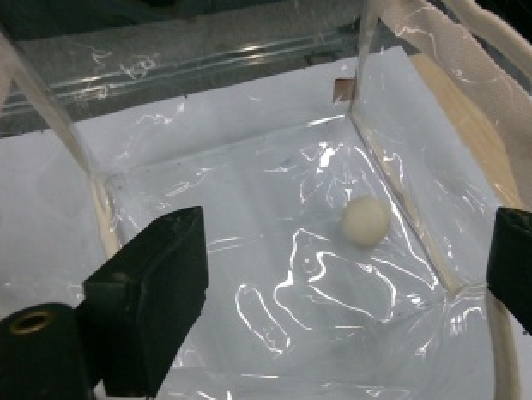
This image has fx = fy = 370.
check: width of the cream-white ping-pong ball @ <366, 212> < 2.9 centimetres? no
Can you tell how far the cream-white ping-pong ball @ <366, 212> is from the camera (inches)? Around 13 inches.
